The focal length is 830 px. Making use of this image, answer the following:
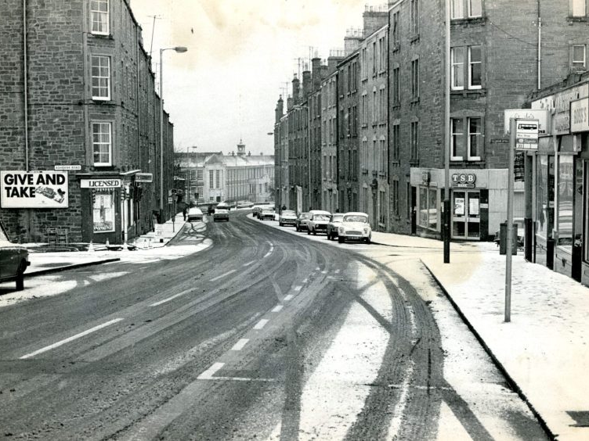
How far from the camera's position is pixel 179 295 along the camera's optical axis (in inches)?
745

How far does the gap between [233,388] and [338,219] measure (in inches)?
1529

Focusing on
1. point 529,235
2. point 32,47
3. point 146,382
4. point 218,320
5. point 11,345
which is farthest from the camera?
point 32,47

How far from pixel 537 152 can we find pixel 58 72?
2410cm

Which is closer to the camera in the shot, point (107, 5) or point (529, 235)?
point (529, 235)

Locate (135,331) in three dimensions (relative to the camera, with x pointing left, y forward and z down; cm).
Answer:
(266, 1377, 185)

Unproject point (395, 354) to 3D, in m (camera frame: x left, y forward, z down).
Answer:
(-1.44, 11.80, 1.92)

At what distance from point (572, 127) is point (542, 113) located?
9.94ft

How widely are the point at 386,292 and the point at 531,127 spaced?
6570mm

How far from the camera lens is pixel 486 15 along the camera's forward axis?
4111 cm

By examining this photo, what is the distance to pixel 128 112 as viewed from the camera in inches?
1790

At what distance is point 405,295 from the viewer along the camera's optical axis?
62.8 ft

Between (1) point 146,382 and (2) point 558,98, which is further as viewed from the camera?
(2) point 558,98

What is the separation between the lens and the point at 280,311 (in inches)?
636

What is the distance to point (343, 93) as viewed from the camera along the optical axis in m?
72.3

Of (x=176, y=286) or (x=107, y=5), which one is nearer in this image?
(x=176, y=286)

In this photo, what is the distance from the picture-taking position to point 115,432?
25.5 feet

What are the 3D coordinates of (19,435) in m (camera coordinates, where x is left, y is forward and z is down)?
(2.56, 7.68, 2.00)

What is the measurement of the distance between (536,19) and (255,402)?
119 feet

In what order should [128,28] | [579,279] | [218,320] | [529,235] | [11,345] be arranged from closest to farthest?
[11,345], [218,320], [579,279], [529,235], [128,28]

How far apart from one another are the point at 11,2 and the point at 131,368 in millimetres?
33495

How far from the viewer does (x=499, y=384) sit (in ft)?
32.8

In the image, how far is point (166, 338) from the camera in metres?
13.0
